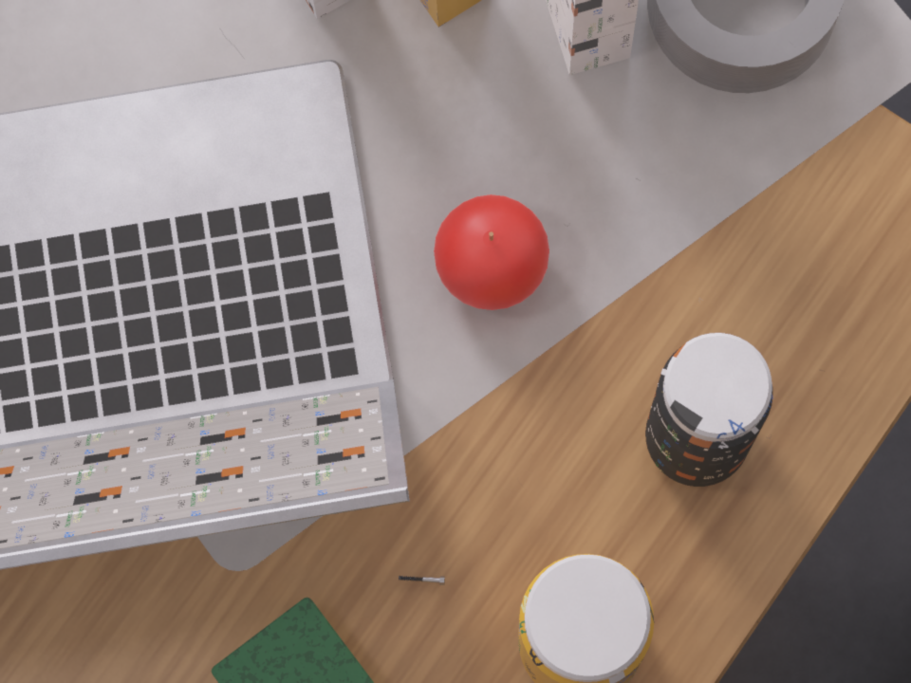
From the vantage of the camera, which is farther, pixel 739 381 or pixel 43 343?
pixel 43 343

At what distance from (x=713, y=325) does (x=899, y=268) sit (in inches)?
4.51

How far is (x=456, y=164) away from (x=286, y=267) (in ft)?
0.394

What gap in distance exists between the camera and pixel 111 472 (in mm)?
1352

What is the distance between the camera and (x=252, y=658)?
1.384m

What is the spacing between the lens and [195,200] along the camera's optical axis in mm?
1462

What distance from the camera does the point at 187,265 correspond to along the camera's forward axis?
1.452 meters

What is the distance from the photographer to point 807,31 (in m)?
1.439

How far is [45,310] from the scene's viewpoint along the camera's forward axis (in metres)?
1.448

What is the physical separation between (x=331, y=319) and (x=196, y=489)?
0.179 metres

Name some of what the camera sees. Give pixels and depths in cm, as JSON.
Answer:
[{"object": "bolt", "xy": [424, 579], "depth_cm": 141.9}]

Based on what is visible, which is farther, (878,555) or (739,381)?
(878,555)

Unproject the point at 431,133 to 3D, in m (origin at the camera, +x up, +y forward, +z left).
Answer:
(0.124, 1.481, 0.014)

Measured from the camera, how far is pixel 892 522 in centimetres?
221.0

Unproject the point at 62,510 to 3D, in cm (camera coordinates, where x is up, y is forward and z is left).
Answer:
(-8.9, 130.4, 20.6)

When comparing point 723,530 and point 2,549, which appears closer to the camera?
point 2,549

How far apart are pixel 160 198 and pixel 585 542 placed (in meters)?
0.320

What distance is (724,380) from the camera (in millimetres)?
1293
